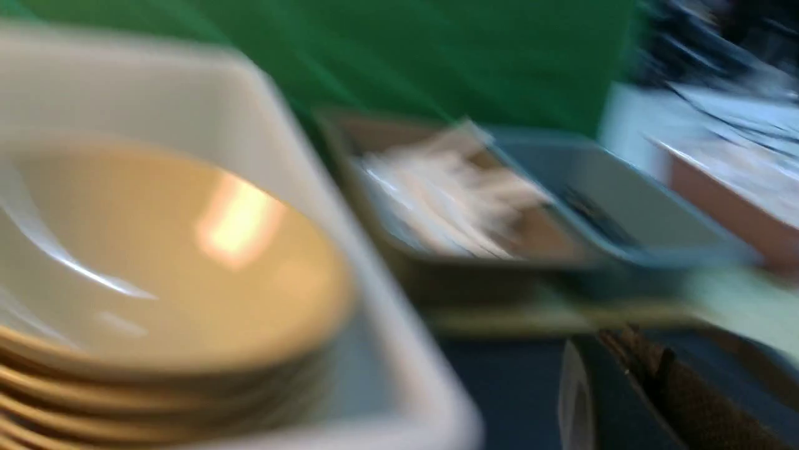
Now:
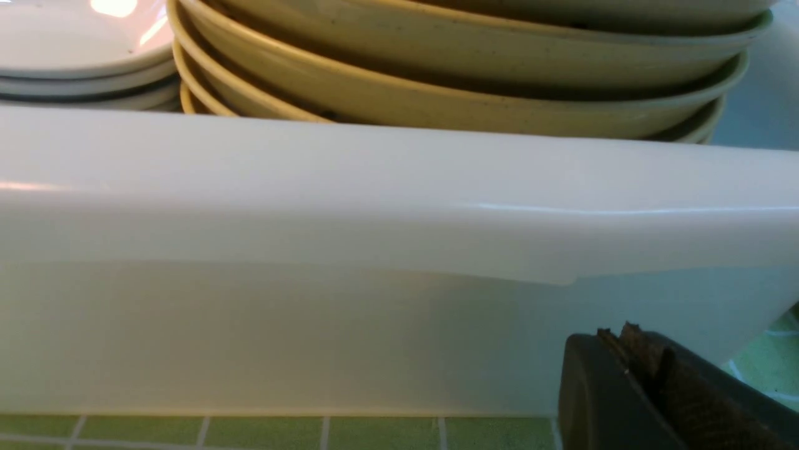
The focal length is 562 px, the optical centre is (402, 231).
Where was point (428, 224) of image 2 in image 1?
out of view
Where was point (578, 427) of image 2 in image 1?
on the gripper
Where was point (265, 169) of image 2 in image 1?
out of view
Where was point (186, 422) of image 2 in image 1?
out of view
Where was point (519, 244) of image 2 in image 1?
out of view
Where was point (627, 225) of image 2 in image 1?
out of view
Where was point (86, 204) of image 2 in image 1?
out of view
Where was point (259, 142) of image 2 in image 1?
out of view
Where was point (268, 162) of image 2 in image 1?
out of view
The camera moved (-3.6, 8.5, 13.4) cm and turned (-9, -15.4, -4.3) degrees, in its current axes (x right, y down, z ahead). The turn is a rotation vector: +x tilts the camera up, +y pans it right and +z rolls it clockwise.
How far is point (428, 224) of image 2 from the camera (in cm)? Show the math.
In image 1: out of view, so can't triangulate
Depth ~ 13.5 cm
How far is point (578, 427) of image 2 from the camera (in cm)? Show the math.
In image 1: it moves with the camera, so can't triangulate
Depth ~ 10.4 cm
